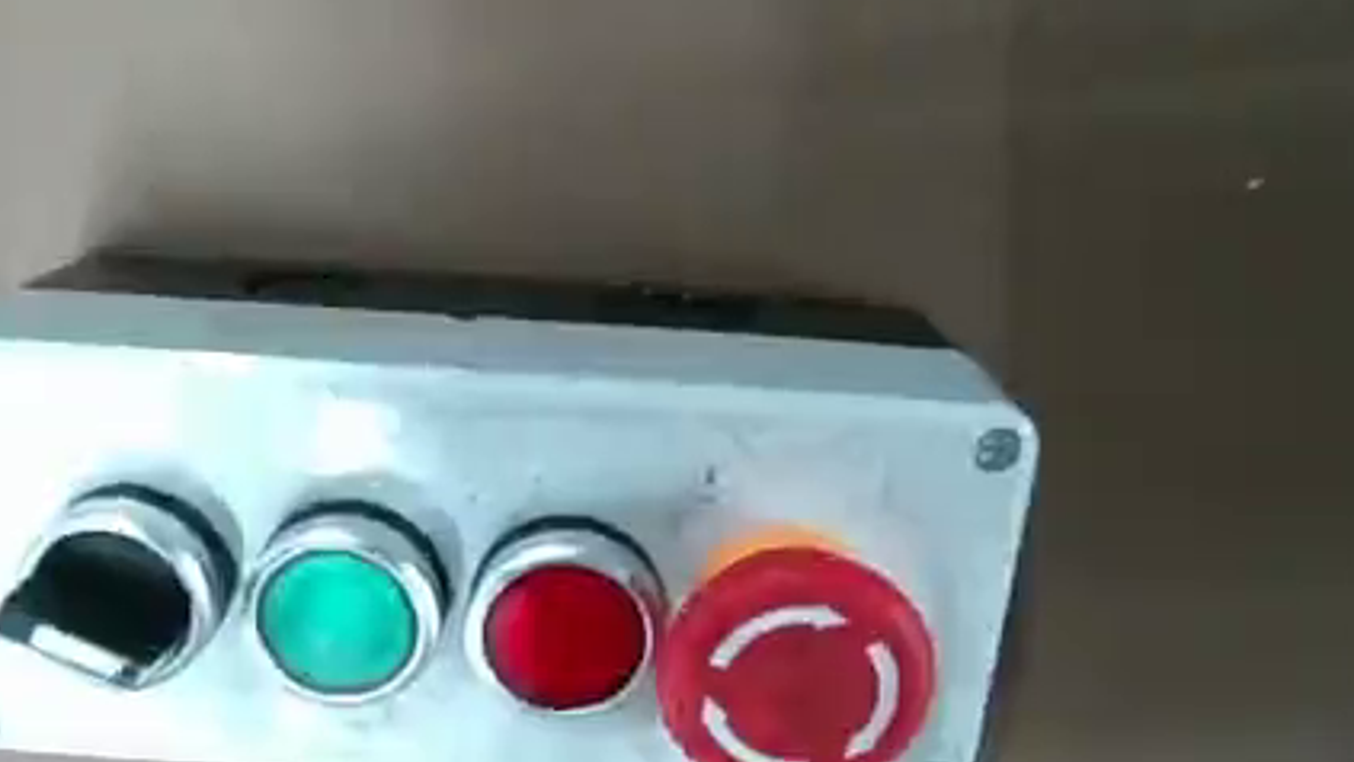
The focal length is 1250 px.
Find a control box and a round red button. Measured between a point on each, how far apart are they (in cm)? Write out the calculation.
Control box: at (648, 542), depth ≈ 18.8 cm
Round red button: at (795, 664), depth ≈ 17.1 cm
Offset in the image plane ≈ 2.5 cm
Depth offset = 18.8 − 17.1 = 1.7 cm
Straight-line distance = √(offset in the image plane² + depth offset²) = √(2.5² + 1.7²) = 3.0 cm
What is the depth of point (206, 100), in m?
0.23
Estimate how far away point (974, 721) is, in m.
0.20
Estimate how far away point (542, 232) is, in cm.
23.8
